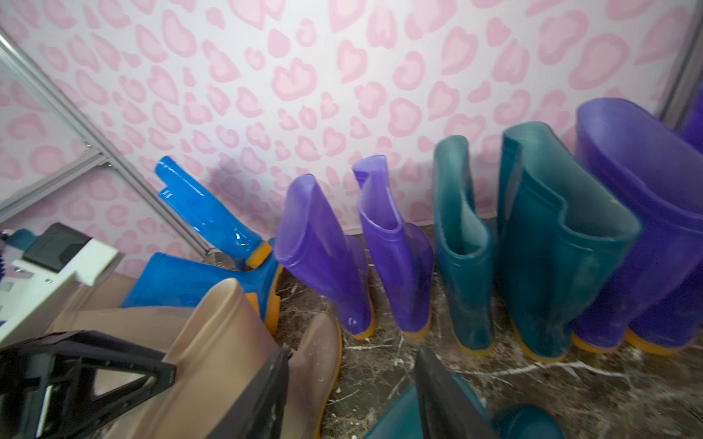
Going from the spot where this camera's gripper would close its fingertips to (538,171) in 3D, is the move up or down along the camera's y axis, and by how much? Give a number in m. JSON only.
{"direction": "up", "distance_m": 0.093}

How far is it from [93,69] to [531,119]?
3.064 ft

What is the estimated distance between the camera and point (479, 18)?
1.244ft

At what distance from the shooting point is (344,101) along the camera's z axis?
19.67 inches

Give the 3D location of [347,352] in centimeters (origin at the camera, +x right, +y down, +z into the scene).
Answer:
(-0.2, 22.8, 45.6)

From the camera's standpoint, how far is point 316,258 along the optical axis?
302 millimetres

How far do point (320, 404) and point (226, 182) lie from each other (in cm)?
57.4

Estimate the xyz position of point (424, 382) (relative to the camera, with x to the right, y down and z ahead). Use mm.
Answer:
(26, 51, 83)

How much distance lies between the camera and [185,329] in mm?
244

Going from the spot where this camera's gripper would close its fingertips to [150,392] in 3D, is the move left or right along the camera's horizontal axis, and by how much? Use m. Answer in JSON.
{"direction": "left", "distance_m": 0.158}

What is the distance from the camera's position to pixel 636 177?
186 millimetres

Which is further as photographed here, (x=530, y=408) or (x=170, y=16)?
(x=170, y=16)

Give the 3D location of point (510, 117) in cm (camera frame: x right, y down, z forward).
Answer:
(30.0, -17.9, 45.6)

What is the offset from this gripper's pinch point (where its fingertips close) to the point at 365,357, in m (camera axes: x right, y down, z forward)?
(0.029, 0.177, 0.344)

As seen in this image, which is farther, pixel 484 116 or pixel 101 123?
pixel 101 123

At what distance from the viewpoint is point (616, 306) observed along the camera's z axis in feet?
0.83

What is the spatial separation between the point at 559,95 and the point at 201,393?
0.64 metres

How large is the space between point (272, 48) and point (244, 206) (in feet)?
1.39

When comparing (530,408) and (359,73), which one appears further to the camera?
(359,73)

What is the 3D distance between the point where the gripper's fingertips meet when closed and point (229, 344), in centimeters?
20.3

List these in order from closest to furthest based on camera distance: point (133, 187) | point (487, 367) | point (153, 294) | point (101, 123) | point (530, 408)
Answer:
point (530, 408) < point (487, 367) < point (153, 294) < point (101, 123) < point (133, 187)

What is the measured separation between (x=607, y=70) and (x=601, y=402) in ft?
1.47

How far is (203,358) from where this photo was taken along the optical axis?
0.751ft

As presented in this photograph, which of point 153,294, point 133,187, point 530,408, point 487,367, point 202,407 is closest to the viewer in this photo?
point 202,407

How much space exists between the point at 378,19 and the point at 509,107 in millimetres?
273

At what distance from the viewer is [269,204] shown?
72.1 cm

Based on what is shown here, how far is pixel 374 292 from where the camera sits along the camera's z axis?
52.2cm
